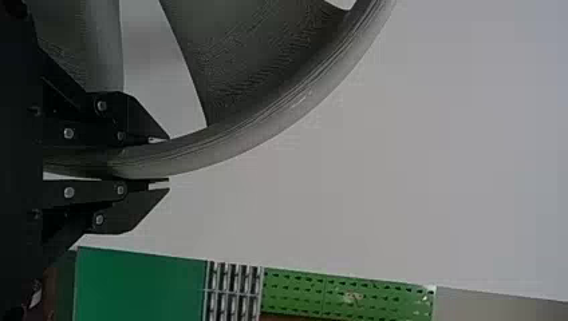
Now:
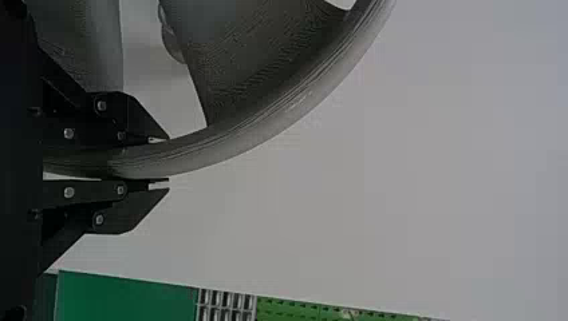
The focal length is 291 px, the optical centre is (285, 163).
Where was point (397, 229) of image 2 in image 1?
[404, 200]
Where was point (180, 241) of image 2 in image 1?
[194, 216]
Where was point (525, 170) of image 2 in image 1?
[529, 140]
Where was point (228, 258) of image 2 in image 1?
[241, 232]
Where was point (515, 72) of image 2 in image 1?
[519, 44]
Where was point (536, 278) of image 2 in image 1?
[539, 245]
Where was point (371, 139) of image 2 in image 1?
[379, 113]
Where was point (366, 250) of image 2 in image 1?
[375, 221]
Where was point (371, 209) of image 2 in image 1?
[379, 181]
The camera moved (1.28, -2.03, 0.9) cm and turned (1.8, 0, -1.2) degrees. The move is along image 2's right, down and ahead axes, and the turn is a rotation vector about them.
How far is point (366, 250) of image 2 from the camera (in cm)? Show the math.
In image 1: (375, 221)
Lens distortion: small
With the camera's turn undone = (375, 221) rotated by (-1.8, 0, 1.2) degrees = (374, 232)
Shift in y = 232 − 250 = -18 px
Pixels from centre = 232 − 163 = 69 px
Depth = (focal length × move down − pixels from centre × move ahead) / shift = (291 × (-2.03) − 69 × 0.9) / (-18) = (-590.73 − 62.1) / (-18) = -652.83 / (-18) = 36.3 cm
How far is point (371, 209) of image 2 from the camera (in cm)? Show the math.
In image 1: (379, 181)
Lens distortion: small
With the camera's turn undone = (379, 181) rotated by (-1.8, 0, 1.2) degrees = (379, 192)
Shift in y = 192 − 209 = -17 px
Pixels from centre = 192 − 163 = 29 px
Depth = (focal length × move down − pixels from centre × move ahead) / shift = (291 × (-2.03) − 29 × 0.9) / (-17) = (-590.73 − 26.1) / (-17) = -616.83 / (-17) = 36.3 cm
